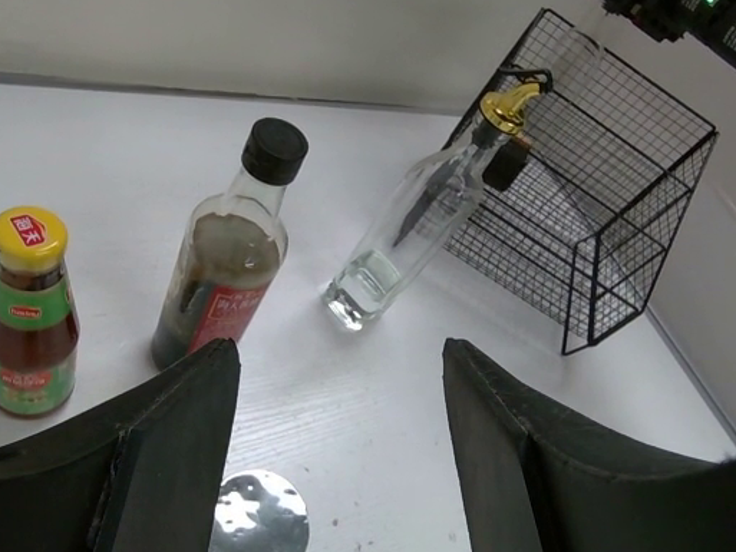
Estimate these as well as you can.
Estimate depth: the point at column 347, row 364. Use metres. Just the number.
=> 0.532
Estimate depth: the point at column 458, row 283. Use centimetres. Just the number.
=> 66.7
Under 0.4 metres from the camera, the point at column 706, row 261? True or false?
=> false
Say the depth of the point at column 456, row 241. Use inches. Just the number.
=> 27.6
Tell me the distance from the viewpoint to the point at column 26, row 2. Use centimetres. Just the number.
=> 52.0
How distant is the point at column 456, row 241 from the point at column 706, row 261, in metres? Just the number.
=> 0.397
